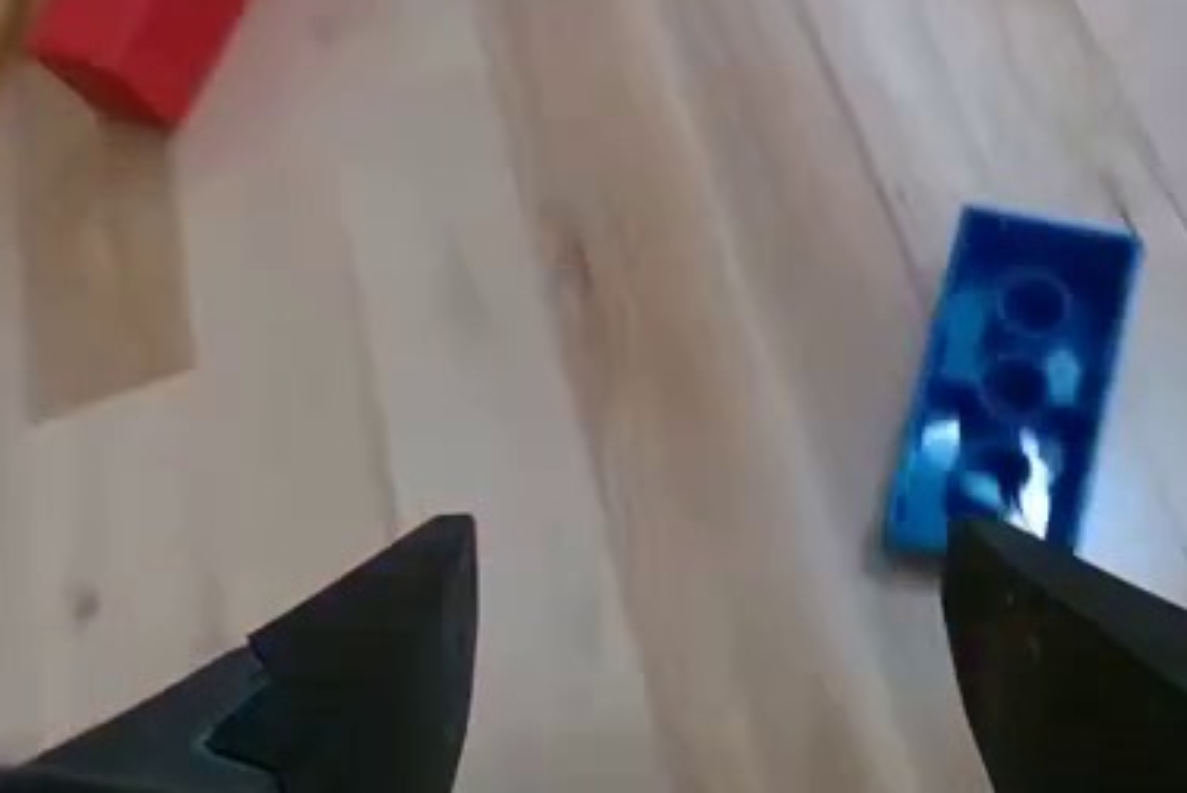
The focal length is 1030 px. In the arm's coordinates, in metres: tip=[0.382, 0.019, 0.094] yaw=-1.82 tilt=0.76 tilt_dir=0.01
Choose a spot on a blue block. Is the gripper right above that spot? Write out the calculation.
Blue block: pixel (1040, 273)
Where the gripper would land: (782, 662)
Error right in the image ~ 0.053 m
Error up in the image ~ 0.065 m
Image right, in the arm's axes = (cos(yaw), sin(yaw)) = (cos(-1.82), sin(-1.82)) = (-0.247, -0.969)
Image up, in the arm's axes = (-sin(yaw), cos(yaw)) = (0.969, -0.247)
Move = error right * image right + error up * image up = 0.053 * (-0.247, -0.969) + 0.065 * (0.969, -0.247) = (0.050, -0.067) m
New position = tip + move = (0.382, 0.019) + (0.050, -0.067) = (0.432, -0.048) m
Length of the move = sqrt(0.050**2 + (-0.067)**2) = 0.084 m
Lined up (within 0.02 m)? 0.084 >= 0.02, so no
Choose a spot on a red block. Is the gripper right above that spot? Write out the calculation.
Red block: pixel (134, 23)
Where the gripper would land: (782, 662)
Error right in the image ~ -0.144 m
Error up in the image ~ 0.150 m
Image right, in the arm's axes = (cos(yaw), sin(yaw)) = (cos(-1.82), sin(-1.82)) = (-0.247, -0.969)
Image up, in the arm's axes = (-sin(yaw), cos(yaw)) = (0.969, -0.247)
Move = error right * image right + error up * image up = -0.144 * (-0.247, -0.969) + 0.150 * (0.969, -0.247) = (0.181, 0.102) m
New position = tip + move = (0.382, 0.019) + (0.181, 0.102) = (0.563, 0.121) m
Length of the move = sqrt(0.181**2 + 0.102**2) = 0.208 m
Lined up (within 0.02 m)? 0.208 >= 0.02, so no
